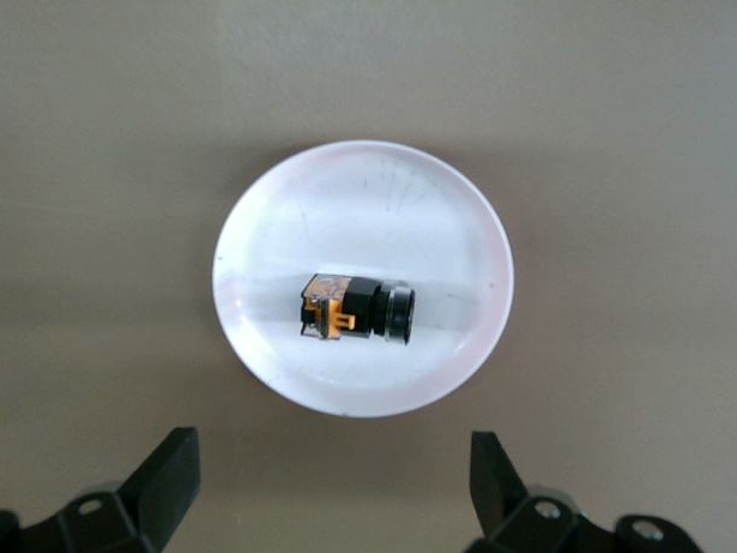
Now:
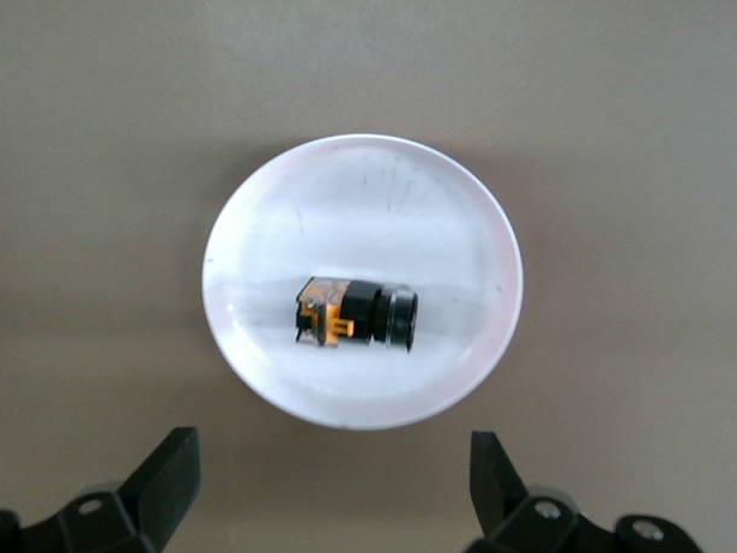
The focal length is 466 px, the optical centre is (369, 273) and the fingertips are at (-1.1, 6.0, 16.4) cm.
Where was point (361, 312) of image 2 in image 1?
[362, 308]
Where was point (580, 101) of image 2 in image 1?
[569, 108]
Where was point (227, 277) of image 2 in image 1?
[235, 274]
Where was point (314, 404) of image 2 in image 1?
[317, 394]
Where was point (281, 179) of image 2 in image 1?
[286, 182]
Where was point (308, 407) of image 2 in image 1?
[311, 396]
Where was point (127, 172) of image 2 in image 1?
[141, 174]
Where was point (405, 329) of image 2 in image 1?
[403, 323]
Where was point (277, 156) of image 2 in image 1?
[283, 161]
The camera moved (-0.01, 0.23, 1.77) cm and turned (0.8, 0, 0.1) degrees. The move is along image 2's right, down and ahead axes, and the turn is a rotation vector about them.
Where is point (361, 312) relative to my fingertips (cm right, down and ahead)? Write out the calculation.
Same point in image 1: (362, 308)
Lens distortion: small
Corrected for the turn = (362, 308) rotated by (-0.8, 0, -0.1) degrees = (362, 315)
Shift in y = 315 − 312 = 3 px, too small to triangulate
Estimated depth ≈ 25.4 cm
Right of the camera = (x − centre x) × depth ÷ focal length = (361 − 369) × 25.4 ÷ 466 = -0.4 cm
Down from the camera = (y − centre y) × depth ÷ focal length = (312 − 273) × 25.4 ÷ 466 = 2.1 cm
From the fingertips = (right, down, depth) − fingertips = (-0.4, 2.1, 25.4) − (-1.1, 6.0, 16.4) = (0.7, -3.9, 9.0) cm
Between the fingers? no
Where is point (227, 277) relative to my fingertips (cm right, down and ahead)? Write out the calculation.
Same point in image 1: (235, 274)
Lens distortion: small
Corrected for the turn = (235, 274) rotated by (-0.8, 0, -0.1) degrees = (235, 281)
Shift in x = 235 − 227 = 8 px, too small to triangulate
Estimated depth ≈ 27.7 cm
Right of the camera = (x − centre x) × depth ÷ focal length = (227 − 369) × 27.7 ÷ 466 = -8.4 cm
Down from the camera = (y − centre y) × depth ÷ focal length = (277 − 273) × 27.7 ÷ 466 = 0.2 cm
From the fingertips = (right, down, depth) − fingertips = (-8.4, 0.2, 27.7) − (-1.1, 6.0, 16.4) = (-7.3, -5.8, 11.3) cm
Between the fingers? no
